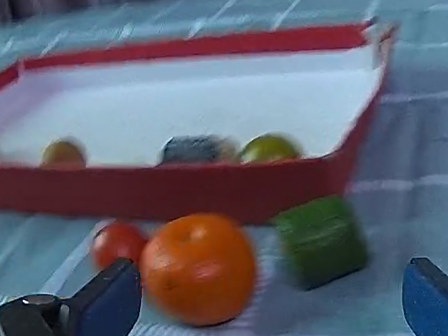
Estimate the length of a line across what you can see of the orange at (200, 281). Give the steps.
Physical size ≈ 4.1 cm
Edge pixels: (190, 215), (208, 326)
Apparent size = sqrt((208 - 190)^2 + (326 - 215)^2) = 112 px
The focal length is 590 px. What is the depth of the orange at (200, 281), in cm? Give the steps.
Distance from the camera = focal length * physical size / apparent size = 590 * 4.1 / 112 = 21.6 cm
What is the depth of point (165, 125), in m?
0.38
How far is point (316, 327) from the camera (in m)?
0.20
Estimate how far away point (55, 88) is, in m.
0.48
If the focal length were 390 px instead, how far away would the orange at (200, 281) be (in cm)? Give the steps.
Distance from the camera = focal length * physical size / apparent size = 390 * 4.1 / 112 = 14.3 cm
